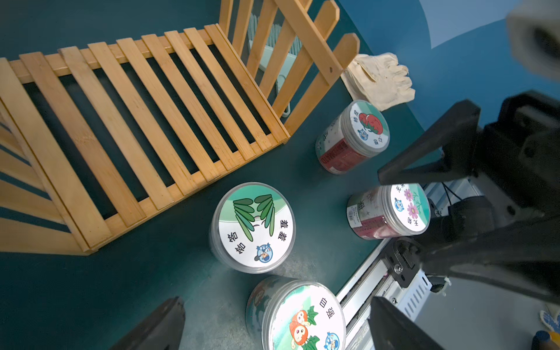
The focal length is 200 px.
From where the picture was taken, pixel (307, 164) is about 33.4 centimeters away.
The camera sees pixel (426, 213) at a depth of 28.7 centimeters.
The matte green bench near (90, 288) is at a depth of 19.4 centimeters.
